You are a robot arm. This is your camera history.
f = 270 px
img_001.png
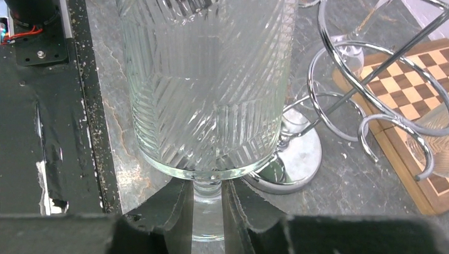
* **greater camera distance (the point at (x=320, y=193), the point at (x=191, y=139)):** The point at (x=320, y=193).
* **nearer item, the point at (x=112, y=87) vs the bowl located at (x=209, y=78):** The bowl located at (x=209, y=78).
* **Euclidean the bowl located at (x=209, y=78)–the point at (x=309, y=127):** 368 millimetres.
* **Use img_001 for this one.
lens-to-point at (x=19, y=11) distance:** 386 millimetres.
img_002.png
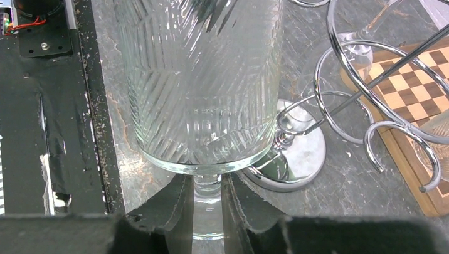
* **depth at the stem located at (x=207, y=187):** 111 millimetres.
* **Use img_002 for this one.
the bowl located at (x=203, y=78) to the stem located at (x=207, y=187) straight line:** 47 millimetres.
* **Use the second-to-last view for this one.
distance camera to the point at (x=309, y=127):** 428 millimetres.
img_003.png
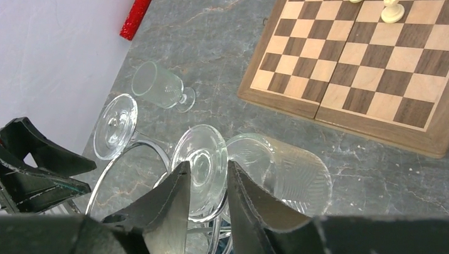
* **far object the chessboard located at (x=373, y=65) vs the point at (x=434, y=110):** The chessboard located at (x=373, y=65).
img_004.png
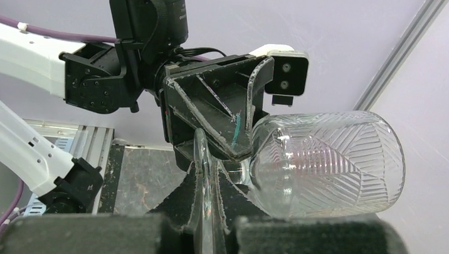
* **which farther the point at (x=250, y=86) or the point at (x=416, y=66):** The point at (x=416, y=66).
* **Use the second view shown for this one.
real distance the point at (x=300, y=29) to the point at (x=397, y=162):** 291 millimetres.
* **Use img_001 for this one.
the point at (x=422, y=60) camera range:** 552 millimetres.
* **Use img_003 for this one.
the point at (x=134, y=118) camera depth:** 254 millimetres.
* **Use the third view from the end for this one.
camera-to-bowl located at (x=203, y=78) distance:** 88 millimetres.
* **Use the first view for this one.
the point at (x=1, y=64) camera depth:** 384 millimetres.
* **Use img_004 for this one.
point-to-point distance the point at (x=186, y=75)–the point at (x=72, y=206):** 321 millimetres.
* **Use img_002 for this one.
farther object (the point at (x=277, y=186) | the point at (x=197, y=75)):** The point at (x=277, y=186).
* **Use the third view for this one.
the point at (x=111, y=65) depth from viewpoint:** 807 millimetres.
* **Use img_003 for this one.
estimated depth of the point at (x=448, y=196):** 298 millimetres.
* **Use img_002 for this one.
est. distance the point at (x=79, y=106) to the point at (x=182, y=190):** 346 millimetres.
